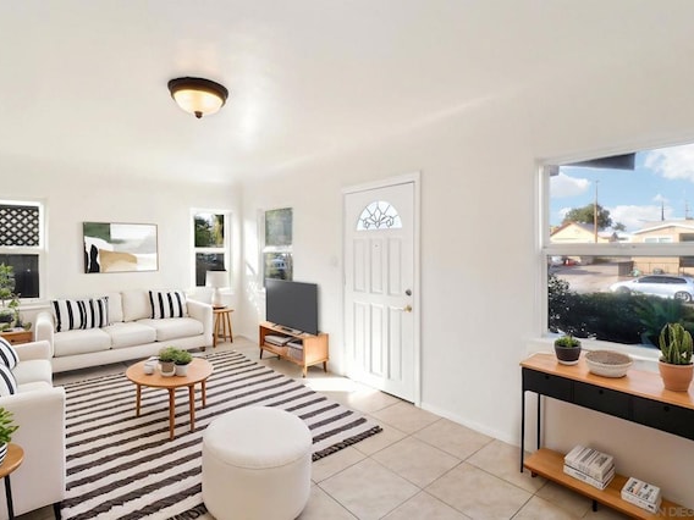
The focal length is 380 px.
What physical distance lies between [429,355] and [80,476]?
8.56ft

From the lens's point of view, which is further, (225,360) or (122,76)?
(225,360)

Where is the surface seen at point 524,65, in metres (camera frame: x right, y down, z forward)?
(1.08, -1.18, 2.34)

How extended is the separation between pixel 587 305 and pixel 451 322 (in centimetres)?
97

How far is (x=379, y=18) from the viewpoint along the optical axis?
185 centimetres

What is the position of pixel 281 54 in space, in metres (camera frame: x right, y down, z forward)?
(-0.37, -1.16, 2.16)

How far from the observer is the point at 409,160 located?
347 cm

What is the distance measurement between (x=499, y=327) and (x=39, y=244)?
5.27 meters

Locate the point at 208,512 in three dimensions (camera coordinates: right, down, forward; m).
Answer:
(-0.75, 1.37, 2.07)

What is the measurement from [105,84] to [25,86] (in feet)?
1.78

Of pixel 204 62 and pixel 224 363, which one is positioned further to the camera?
pixel 224 363

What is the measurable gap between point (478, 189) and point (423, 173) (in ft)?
1.85

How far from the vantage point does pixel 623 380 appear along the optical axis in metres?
2.09

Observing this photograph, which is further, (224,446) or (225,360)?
(225,360)

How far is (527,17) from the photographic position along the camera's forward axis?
6.11 ft

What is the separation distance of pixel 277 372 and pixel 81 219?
320cm

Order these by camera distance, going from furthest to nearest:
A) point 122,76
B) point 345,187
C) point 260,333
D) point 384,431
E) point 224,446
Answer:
point 260,333 > point 345,187 > point 384,431 > point 122,76 > point 224,446

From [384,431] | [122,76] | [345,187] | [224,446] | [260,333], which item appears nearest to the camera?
[224,446]

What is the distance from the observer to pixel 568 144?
8.18 feet

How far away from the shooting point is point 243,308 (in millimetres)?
6117

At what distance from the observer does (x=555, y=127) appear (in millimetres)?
2547

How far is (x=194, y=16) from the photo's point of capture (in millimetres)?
1800

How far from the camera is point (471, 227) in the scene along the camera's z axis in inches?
118
